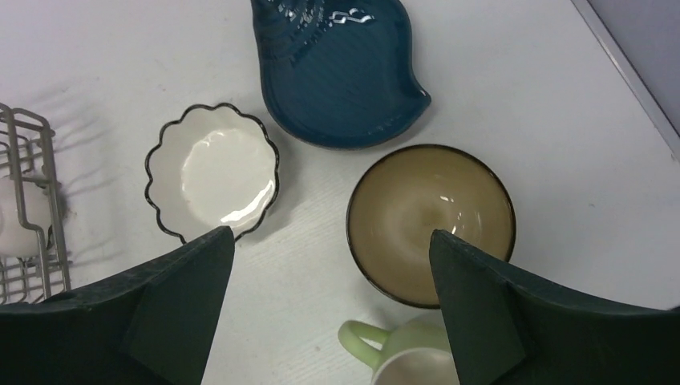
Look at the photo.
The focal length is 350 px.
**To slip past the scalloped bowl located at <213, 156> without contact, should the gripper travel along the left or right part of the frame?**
right

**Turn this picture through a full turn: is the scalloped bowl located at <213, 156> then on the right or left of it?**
left

